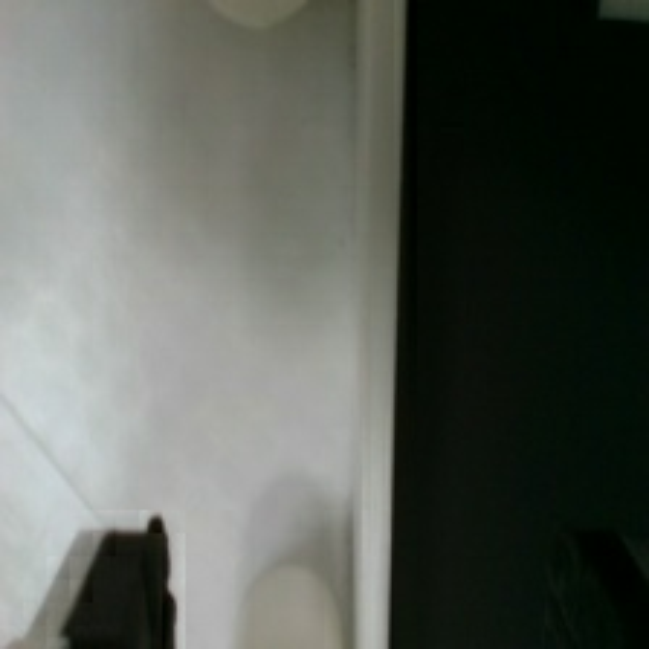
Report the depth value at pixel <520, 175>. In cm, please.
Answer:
12.0 cm, roughly.
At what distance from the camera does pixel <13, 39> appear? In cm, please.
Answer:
It's roughly 10.3 cm from the lens.
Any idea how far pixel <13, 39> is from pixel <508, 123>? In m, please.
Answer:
0.117 m
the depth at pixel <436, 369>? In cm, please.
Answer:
That's 14.0 cm.
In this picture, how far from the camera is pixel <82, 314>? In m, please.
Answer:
Pixel <82, 314> sits about 0.115 m away.
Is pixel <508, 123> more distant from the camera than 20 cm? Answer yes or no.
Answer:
no
